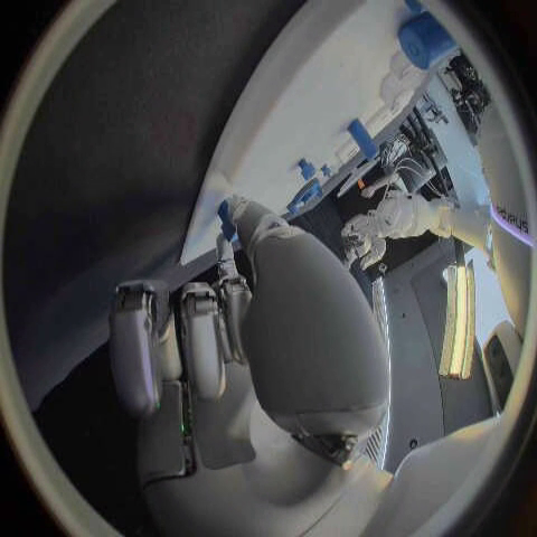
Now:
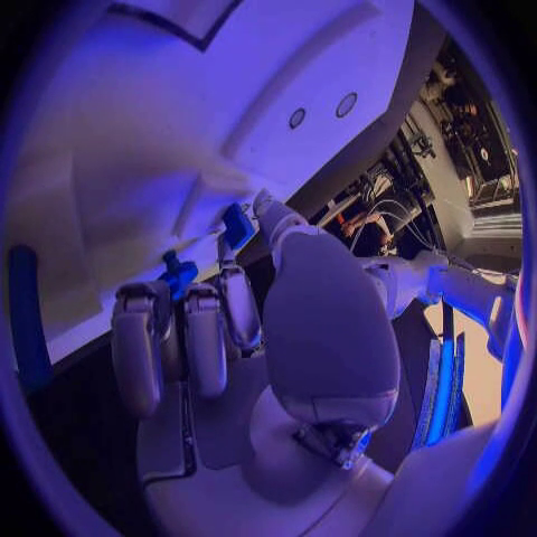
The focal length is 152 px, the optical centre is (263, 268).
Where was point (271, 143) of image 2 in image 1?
[373, 124]
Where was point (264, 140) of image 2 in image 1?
[373, 123]
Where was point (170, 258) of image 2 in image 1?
[326, 167]
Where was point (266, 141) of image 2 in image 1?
[373, 124]
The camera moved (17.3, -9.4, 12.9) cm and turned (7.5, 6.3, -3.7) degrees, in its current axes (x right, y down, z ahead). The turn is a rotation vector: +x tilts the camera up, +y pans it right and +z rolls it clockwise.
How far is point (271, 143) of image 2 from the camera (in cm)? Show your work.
In image 1: (373, 124)
Lens distortion: too large to triangulate
Depth by eye ≈ 8.7 cm
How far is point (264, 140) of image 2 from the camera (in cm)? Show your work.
In image 1: (373, 123)
Lens distortion: too large to triangulate
Depth by eye ≈ 8.1 cm
